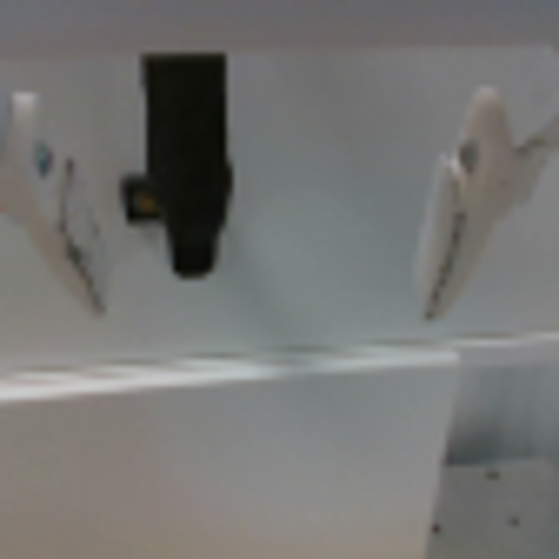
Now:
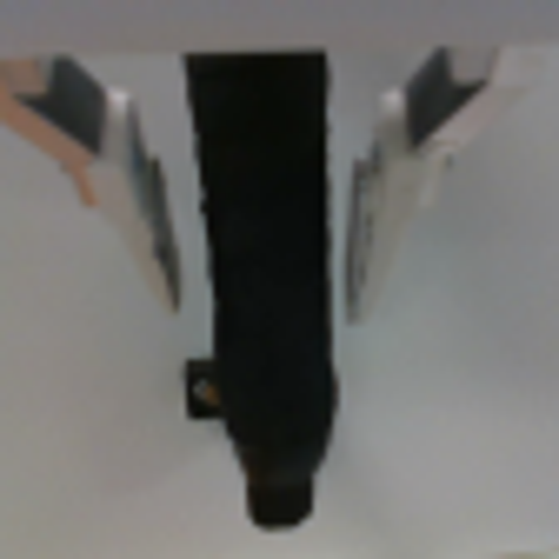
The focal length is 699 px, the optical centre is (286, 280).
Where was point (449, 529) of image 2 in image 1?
[320, 317]
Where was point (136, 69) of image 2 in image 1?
out of view
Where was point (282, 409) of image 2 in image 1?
[193, 184]
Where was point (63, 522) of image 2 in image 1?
[30, 302]
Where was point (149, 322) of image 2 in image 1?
[97, 145]
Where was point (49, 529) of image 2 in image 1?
[20, 307]
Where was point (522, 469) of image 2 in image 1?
[373, 272]
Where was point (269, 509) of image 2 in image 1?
[185, 259]
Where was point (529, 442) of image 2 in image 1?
[378, 252]
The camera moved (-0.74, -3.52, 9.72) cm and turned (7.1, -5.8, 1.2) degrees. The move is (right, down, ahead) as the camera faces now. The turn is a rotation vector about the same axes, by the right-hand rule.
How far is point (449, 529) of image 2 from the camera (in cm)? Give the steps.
In image 1: (320, 317)
Lens distortion: small
Without the rotation = (320, 317) rotated by (-7.1, 5.8, -1.2) degrees = (394, 404)
Parallax in y = 404 - 529 = -125 px
Pixels from centre = 404 - 280 = 124 px
Depth = (focal length * move down - pixels from centre * move ahead) / parallax = (699 * (-3.52) - 124 * 9.72) / (-125) = (-2460.48 - 1205.28) / (-125) = -3665.76 / (-125) = 29.3 cm
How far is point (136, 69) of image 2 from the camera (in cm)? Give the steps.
In image 1: out of view, so can't triangulate
Depth ≈ 21.4 cm
